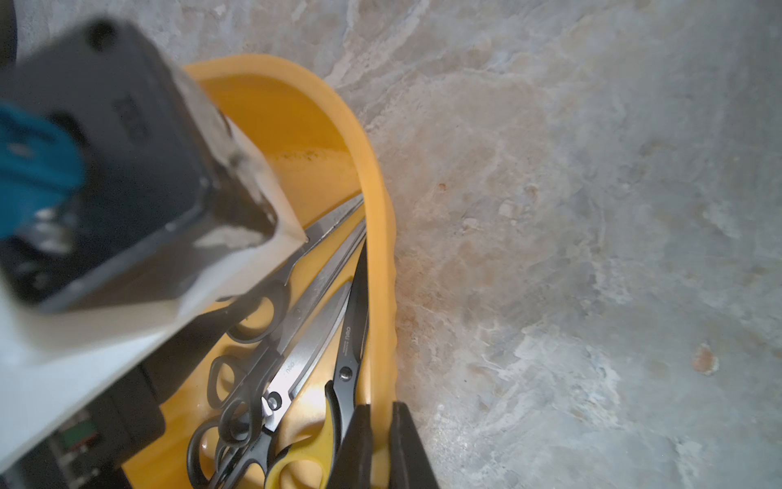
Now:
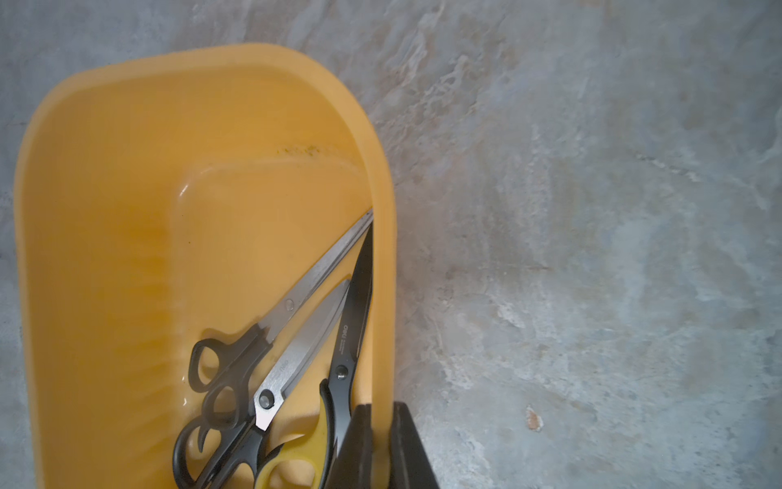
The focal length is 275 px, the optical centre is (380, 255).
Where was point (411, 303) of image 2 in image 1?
[572, 179]
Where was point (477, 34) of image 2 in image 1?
out of view
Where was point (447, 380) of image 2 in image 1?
[593, 285]
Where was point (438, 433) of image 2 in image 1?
[559, 345]
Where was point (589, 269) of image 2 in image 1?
out of view
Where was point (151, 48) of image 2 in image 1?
out of view
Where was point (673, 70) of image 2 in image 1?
out of view
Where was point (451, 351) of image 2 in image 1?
[610, 249]
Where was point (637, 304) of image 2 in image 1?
out of view
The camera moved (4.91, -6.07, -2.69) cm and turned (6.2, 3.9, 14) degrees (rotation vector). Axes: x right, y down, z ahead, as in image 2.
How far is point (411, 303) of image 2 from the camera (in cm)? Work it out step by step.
In image 1: (572, 179)
Lens distortion: small
Without the rotation = (572, 179) rotated by (-6.2, -3.9, -14) degrees = (522, 174)
Parallax in y = 174 - 303 = -129 px
Pixels from centre = 174 - 255 = -81 px
Depth = (focal length * move down - pixels from centre * move ahead) / parallax = (275 * (-6.07) - (-81) * (-2.69)) / (-129) = (-1669.25 - 217.89) / (-129) = -1887.14 / (-129) = 14.6 cm
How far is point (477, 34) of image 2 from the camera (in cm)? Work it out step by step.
In image 1: out of view, so can't triangulate
Depth: about 14.1 cm
